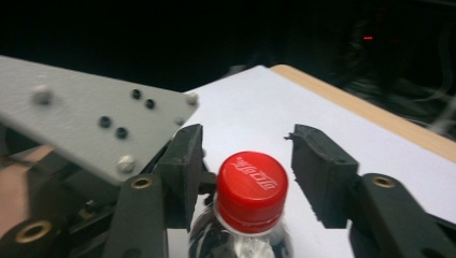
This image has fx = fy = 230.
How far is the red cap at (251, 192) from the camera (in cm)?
7.9
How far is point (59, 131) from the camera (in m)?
0.077
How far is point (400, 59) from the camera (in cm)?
144.8
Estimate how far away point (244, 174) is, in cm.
8.3
